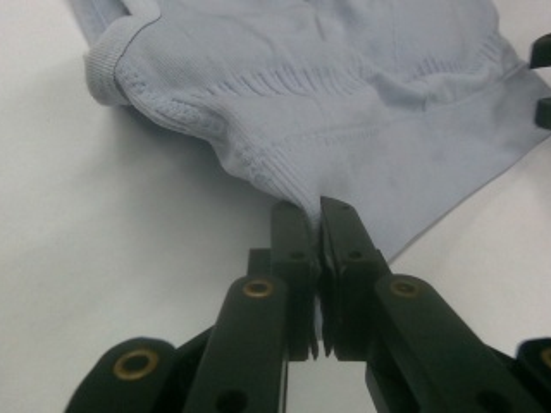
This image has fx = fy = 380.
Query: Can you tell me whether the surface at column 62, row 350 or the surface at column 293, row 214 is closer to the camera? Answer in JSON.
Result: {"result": "surface at column 293, row 214"}
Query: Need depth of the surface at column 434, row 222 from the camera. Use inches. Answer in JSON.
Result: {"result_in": 8.6}
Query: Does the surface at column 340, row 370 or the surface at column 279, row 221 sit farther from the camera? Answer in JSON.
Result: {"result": "surface at column 340, row 370"}
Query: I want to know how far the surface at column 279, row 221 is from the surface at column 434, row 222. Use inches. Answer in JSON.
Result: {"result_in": 5.9}
